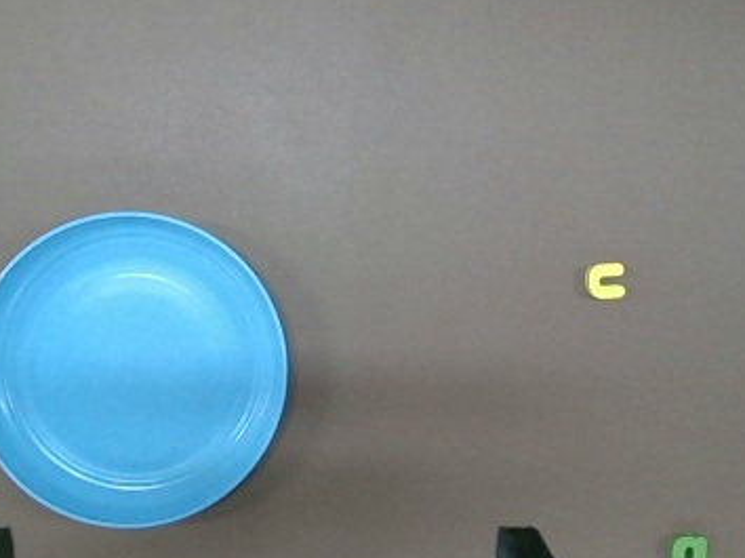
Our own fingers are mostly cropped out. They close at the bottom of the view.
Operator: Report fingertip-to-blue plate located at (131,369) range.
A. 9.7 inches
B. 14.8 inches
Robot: B
